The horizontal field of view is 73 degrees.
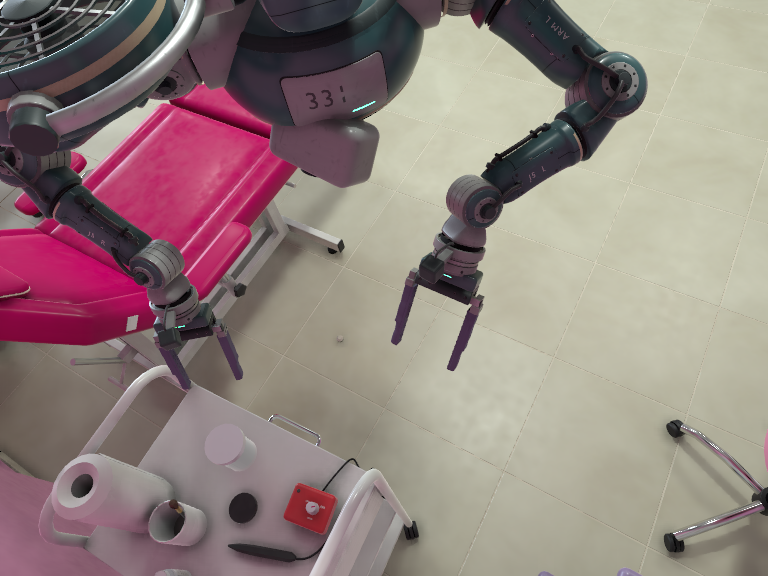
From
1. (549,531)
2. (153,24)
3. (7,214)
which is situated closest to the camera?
(153,24)

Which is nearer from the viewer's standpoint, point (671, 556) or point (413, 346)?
point (671, 556)

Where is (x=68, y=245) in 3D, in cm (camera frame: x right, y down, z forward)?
(-94.1, -12.7, 155.5)

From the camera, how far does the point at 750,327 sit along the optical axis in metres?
1.863

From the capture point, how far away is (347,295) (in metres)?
2.133

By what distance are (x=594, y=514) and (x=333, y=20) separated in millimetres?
1630

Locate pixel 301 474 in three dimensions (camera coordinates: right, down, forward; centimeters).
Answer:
(-16.6, 37.5, 104.7)

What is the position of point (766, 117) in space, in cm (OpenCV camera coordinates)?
(171.6, -76.5, 233.7)

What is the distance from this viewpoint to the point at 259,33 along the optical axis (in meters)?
0.594

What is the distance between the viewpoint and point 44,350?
2176 millimetres

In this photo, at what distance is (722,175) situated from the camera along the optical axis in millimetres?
2208

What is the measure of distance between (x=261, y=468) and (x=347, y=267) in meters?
1.230

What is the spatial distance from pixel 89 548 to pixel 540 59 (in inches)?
46.26

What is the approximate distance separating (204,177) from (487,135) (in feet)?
4.646

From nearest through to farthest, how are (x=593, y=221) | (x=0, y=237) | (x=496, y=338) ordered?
(x=0, y=237), (x=496, y=338), (x=593, y=221)

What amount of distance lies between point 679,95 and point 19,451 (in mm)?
3205

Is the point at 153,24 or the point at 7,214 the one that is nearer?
the point at 153,24

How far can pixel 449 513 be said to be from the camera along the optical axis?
65.97 inches

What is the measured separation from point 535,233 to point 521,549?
3.931 feet

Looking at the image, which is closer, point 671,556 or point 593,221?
point 671,556

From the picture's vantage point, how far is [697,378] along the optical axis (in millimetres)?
1796

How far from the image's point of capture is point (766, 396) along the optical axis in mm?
1739

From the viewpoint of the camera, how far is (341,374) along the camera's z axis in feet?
6.435
